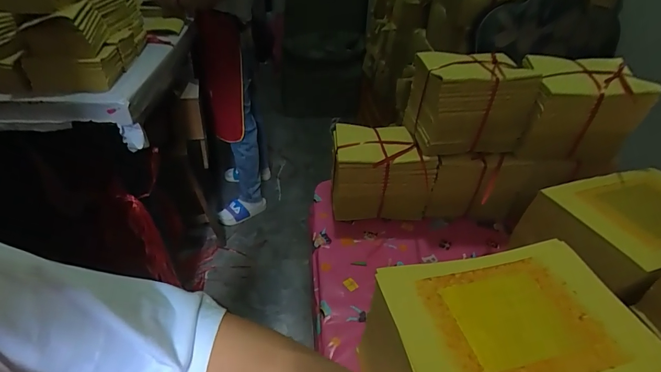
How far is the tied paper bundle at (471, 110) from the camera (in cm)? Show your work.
Endpoints: (407, 103), (535, 103)
Actual span ≈ 21.1 cm
Span in the image = 535 − 407 = 128 px
Focal length ≈ 370 px
Depth = focal length × actual span / span in the image = 370 × 21.1 / 128 = 61.0 cm
